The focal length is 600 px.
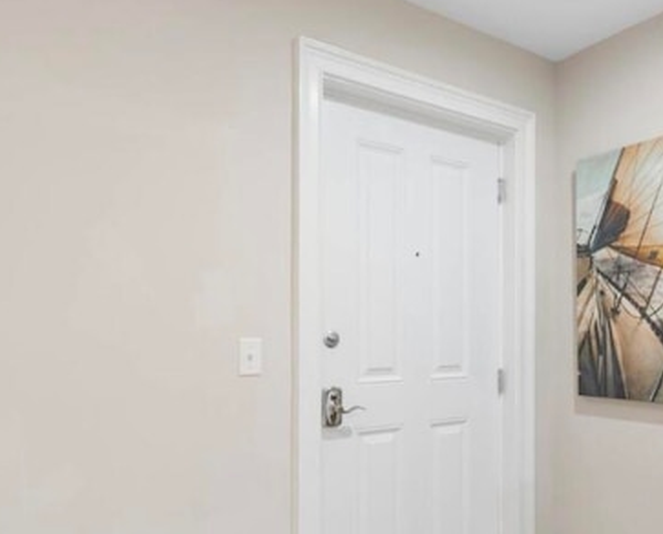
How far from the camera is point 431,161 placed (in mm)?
2443

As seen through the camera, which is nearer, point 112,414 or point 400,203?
point 112,414

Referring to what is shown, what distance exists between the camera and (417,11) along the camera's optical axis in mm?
2362

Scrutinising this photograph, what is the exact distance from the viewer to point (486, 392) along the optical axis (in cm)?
249

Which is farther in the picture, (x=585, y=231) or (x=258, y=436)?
(x=585, y=231)

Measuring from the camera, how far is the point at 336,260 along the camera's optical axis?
7.19 feet

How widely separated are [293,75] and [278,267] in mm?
631

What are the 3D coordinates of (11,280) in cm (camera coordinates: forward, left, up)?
(163, 79, -4)

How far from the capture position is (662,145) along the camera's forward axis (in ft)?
7.13

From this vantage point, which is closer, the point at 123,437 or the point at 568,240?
the point at 123,437

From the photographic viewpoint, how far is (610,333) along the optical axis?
229 centimetres

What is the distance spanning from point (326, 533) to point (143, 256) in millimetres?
1128

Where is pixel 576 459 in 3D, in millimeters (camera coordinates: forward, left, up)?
(2420, -1070, -842)

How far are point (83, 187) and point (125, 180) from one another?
4.3 inches

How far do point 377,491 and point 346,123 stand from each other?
1378 millimetres

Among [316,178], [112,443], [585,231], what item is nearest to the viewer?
[112,443]

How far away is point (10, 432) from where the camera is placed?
1.59 m

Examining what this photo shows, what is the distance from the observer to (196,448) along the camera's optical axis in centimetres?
180

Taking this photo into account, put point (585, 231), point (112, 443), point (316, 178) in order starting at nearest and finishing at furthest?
point (112, 443) → point (316, 178) → point (585, 231)

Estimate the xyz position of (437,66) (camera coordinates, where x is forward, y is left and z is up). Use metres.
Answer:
(2.38, -0.42, 0.77)

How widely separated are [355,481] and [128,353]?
944mm

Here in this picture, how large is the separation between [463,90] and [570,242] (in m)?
0.80

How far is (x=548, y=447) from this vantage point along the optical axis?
253 cm
